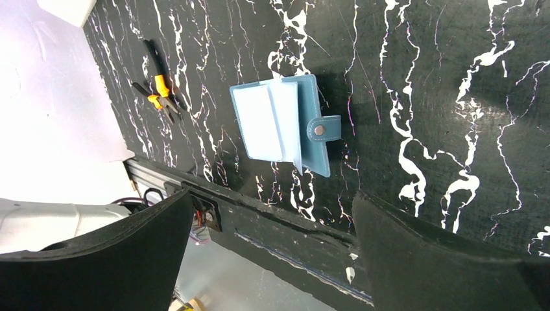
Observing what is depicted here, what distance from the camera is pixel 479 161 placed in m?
0.219

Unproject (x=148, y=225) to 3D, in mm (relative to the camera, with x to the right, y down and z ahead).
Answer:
(-43, 23, 96)

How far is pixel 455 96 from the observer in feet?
0.697

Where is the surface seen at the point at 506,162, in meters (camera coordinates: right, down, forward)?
(0.172, 0.003, 0.207)

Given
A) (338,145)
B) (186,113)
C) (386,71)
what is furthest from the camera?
(186,113)

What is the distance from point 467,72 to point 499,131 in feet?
0.160

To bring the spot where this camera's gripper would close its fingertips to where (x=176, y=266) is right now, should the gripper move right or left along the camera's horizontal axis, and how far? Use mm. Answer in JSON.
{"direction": "left", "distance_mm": 41}

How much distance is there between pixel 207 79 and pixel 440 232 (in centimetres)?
37.9

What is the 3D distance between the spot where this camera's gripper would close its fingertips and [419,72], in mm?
164

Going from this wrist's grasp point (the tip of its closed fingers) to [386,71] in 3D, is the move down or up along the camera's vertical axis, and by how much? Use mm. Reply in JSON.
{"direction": "up", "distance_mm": 93}

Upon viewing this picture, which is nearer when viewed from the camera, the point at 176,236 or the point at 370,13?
the point at 176,236

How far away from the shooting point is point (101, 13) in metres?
0.549

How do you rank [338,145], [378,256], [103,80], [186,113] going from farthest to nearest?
[103,80], [186,113], [338,145], [378,256]

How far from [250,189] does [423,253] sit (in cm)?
37.7

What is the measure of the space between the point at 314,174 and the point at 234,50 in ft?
0.600

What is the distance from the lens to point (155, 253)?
101mm

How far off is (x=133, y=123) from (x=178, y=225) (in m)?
0.618

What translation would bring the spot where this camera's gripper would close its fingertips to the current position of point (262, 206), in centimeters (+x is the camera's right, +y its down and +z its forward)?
(-1.9, 5.6, 29.4)

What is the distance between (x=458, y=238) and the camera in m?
0.083

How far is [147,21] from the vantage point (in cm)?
45.1

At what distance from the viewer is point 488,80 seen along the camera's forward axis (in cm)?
19.6

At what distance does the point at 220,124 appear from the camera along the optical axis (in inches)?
16.92

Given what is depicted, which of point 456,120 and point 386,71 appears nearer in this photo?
point 456,120

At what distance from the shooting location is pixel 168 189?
65.8 cm

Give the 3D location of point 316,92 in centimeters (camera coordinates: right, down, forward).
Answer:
(3.9, -6.2, 26.4)

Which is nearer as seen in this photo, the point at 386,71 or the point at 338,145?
the point at 386,71

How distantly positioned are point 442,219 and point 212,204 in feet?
1.308
